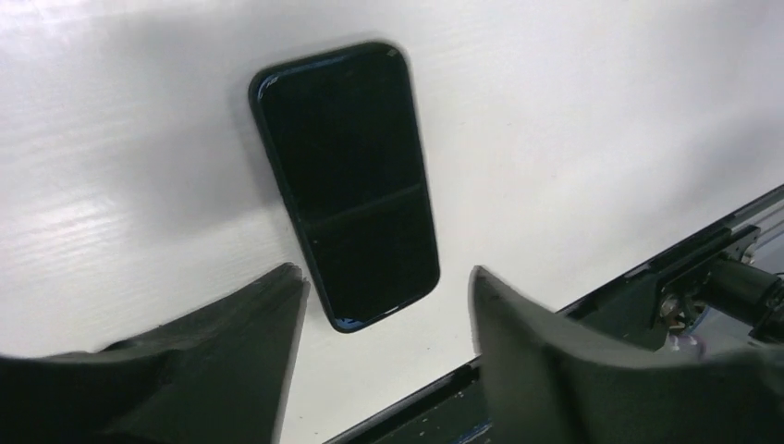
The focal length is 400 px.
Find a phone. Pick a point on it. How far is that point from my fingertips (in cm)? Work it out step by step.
Where the fingertips would meet: at (384, 271), depth ≈ 14.9 cm
Phone: at (333, 97), depth ≈ 18.3 cm
Ahead = object depth - fingertip depth = 18.3 - 14.9 = 3.4 cm
Right of the fingertips ≈ -2.5 cm
Down from the fingertips ≈ -7.5 cm
Total distance = sqrt(ahead^2 + right^2 + down^2) = sqrt(3.4^2 + (-2.5)^2 + (-7.5)^2) = 8.6 cm
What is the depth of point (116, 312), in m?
0.183
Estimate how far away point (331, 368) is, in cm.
25.8
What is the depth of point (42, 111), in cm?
14.5
